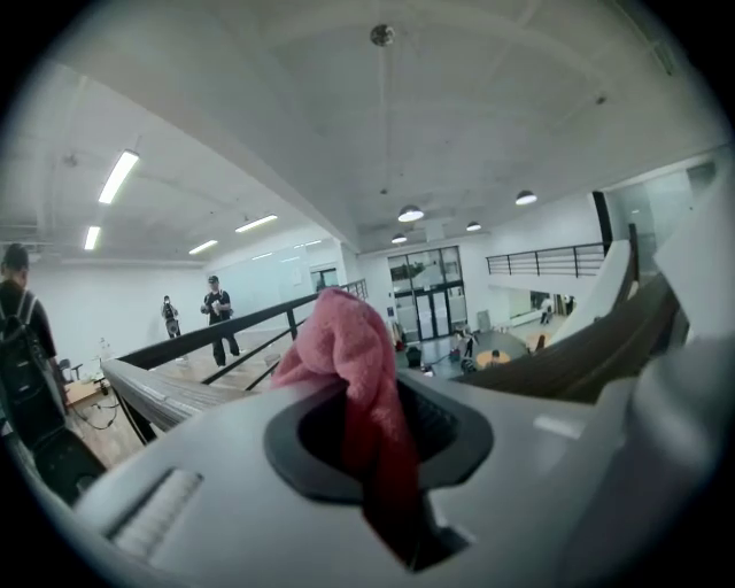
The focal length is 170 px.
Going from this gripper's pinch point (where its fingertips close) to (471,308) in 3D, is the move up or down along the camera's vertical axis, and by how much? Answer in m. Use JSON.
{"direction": "down", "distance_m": 1.106}

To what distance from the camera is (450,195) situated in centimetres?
521.3

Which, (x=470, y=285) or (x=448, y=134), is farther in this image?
(x=470, y=285)

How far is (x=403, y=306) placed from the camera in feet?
25.77

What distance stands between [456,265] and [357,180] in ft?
19.77

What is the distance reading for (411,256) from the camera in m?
7.72

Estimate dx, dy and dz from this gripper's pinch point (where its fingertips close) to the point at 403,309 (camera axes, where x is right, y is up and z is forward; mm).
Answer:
(1638, -1129, 7755)

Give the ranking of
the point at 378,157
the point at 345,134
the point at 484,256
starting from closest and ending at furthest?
the point at 345,134
the point at 378,157
the point at 484,256

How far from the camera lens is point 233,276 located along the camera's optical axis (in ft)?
15.70

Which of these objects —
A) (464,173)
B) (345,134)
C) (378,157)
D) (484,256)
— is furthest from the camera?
(484,256)

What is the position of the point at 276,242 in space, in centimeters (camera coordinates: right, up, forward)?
(-280.4, 125.8, 480.3)

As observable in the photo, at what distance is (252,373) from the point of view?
2.05 m

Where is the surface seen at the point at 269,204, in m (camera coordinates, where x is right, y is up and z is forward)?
(-2.710, 2.171, 4.092)

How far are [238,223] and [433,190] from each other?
6.14m

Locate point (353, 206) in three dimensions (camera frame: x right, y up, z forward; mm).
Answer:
(-486, 2501, 5218)

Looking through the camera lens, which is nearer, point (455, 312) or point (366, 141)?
point (366, 141)

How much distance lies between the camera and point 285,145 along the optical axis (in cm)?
133.1

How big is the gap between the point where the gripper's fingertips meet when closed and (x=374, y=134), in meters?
3.74

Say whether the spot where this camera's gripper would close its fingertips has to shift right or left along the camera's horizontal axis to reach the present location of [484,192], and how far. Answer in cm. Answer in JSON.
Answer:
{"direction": "right", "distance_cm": 405.7}

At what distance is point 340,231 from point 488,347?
6990 mm

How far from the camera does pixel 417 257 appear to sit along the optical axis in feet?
25.31

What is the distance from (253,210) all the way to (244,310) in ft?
10.10

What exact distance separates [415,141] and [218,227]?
5.89 meters

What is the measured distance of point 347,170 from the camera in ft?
11.52

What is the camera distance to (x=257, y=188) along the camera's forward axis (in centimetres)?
331.4

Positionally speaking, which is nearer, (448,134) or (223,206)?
(448,134)

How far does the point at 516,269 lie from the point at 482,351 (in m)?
3.40
